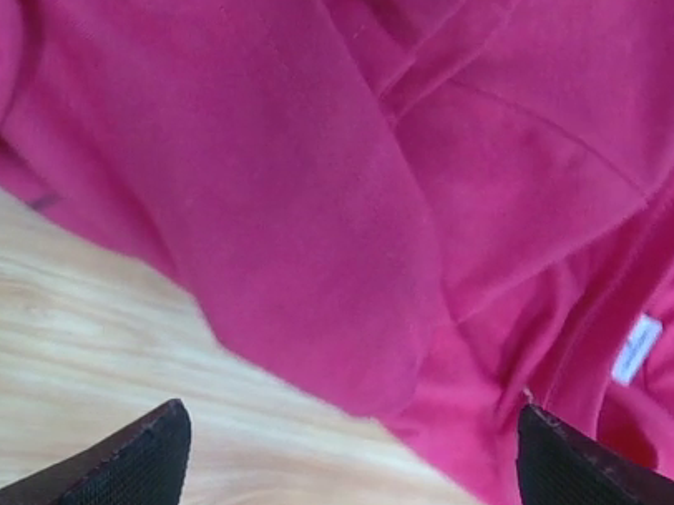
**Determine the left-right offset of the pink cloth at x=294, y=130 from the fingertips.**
left: 0.013 m

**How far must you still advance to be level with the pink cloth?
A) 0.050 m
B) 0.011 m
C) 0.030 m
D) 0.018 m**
A)

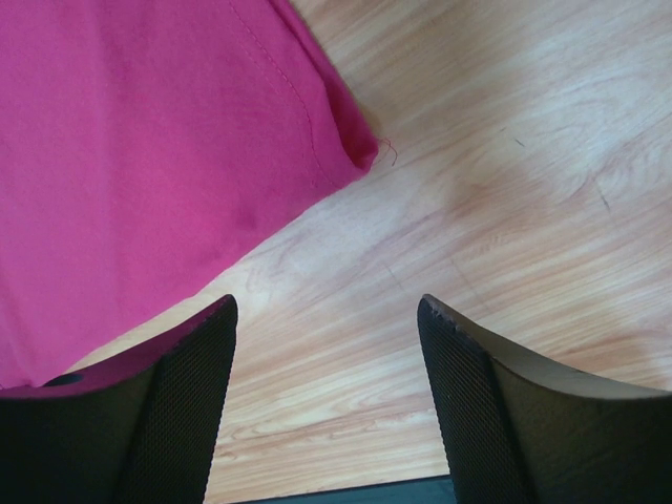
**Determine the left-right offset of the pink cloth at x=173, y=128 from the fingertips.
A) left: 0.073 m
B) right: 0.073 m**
A)

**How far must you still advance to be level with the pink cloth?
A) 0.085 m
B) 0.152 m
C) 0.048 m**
A)

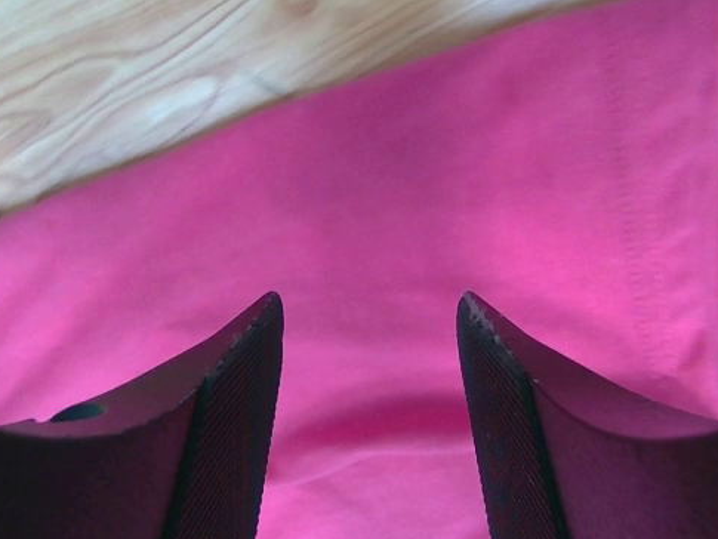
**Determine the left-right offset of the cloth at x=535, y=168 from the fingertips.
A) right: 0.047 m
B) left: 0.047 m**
A)

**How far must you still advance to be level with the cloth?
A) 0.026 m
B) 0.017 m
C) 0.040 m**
C)

